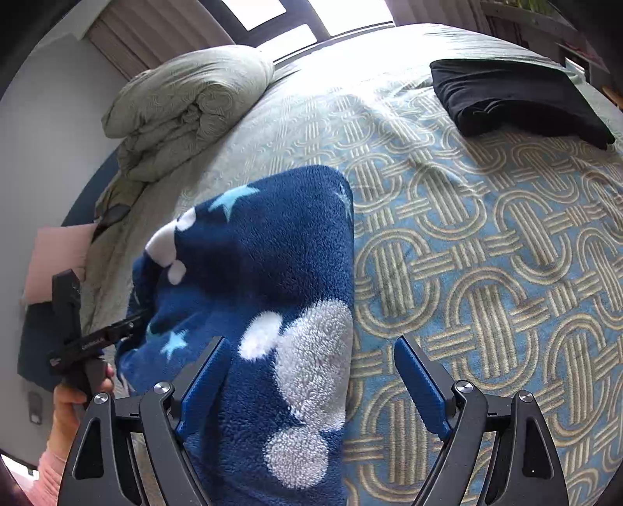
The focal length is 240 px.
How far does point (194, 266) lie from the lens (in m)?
0.19

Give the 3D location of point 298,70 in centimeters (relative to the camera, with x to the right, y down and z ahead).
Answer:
(-5.6, -83.4, 72.1)

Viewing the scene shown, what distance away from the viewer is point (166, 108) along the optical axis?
1.650ft

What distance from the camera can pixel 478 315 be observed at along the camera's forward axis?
12.6cm

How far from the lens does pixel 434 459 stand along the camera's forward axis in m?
0.10

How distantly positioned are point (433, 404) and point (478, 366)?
0.231ft

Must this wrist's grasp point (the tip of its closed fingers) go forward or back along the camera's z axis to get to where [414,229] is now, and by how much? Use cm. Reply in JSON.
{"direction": "forward", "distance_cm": 4.8}

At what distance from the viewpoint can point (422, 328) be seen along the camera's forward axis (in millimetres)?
141

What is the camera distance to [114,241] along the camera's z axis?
0.69 metres

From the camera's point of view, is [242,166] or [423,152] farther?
[242,166]

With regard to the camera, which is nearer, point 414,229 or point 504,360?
point 504,360

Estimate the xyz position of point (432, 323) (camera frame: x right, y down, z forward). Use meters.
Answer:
(0.077, 0.032, 0.140)

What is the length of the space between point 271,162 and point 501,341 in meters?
0.39

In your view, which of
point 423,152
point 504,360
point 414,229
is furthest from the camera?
point 423,152

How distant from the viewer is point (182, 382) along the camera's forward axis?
0.08 meters

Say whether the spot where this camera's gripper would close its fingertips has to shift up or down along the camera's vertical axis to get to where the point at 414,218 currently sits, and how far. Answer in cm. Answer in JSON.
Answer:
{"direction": "up", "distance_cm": 8.2}

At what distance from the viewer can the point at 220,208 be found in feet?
0.62

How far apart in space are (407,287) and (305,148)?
0.911 ft

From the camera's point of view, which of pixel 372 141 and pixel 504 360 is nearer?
pixel 504 360

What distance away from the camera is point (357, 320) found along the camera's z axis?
0.553 ft

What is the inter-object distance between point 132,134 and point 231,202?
2.891 ft

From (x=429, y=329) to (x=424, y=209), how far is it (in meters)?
0.10

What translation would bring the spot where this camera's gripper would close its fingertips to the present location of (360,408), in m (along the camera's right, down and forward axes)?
(0.030, 0.050, 0.008)

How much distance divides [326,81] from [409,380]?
0.67 meters

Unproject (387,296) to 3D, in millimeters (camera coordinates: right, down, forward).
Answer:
(53, 15, 165)

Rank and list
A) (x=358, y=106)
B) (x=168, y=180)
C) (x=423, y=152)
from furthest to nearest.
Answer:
(x=168, y=180) → (x=358, y=106) → (x=423, y=152)

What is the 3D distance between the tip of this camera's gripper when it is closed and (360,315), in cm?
5.2
